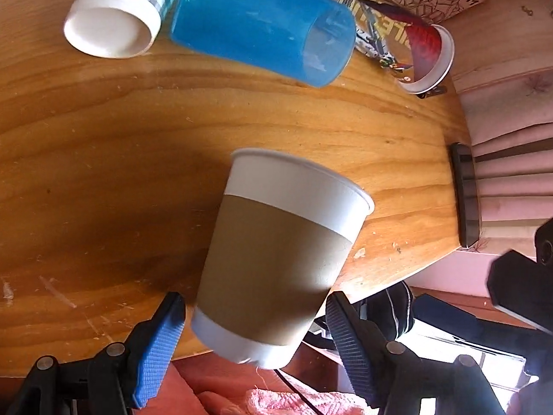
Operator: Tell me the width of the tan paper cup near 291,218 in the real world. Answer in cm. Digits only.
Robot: 5.7
